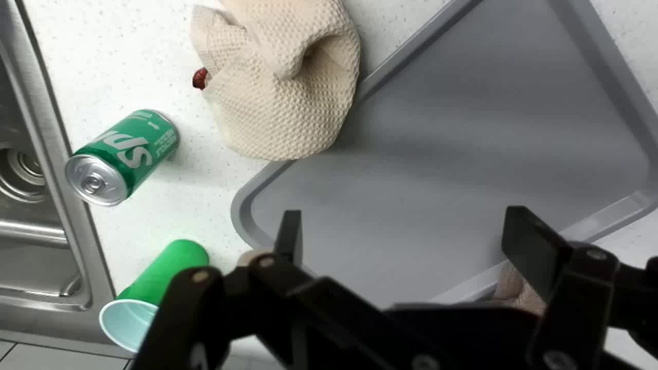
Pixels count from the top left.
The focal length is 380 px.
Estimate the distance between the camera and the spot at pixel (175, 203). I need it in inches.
18.1 in

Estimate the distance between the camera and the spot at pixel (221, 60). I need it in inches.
12.9 in

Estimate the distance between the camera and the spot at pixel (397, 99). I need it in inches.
14.4 in

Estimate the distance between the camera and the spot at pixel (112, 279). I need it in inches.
21.5 in

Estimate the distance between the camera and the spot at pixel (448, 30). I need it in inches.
13.1 in

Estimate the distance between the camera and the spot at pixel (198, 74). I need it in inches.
14.2 in

